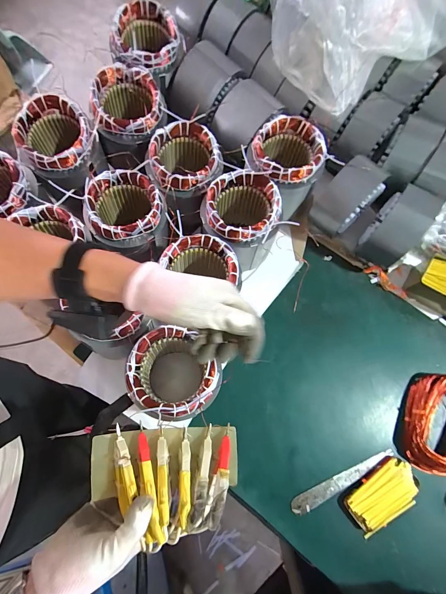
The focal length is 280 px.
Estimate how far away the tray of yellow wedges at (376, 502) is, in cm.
52.6
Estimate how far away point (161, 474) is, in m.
0.30
